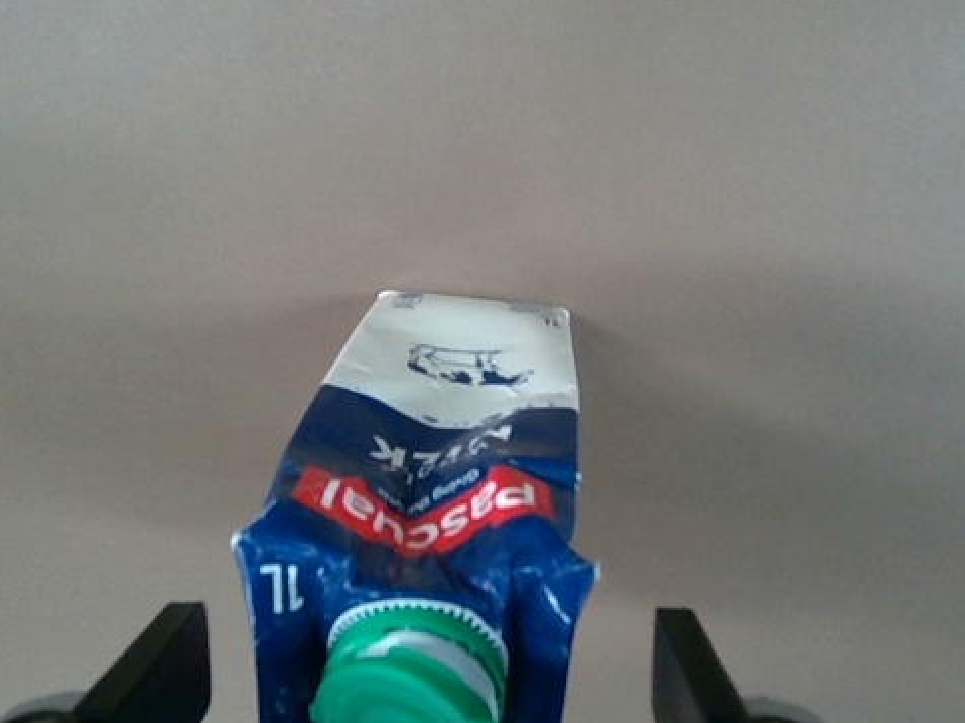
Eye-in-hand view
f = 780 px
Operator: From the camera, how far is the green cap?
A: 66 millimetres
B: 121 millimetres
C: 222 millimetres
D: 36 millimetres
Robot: B: 121 millimetres
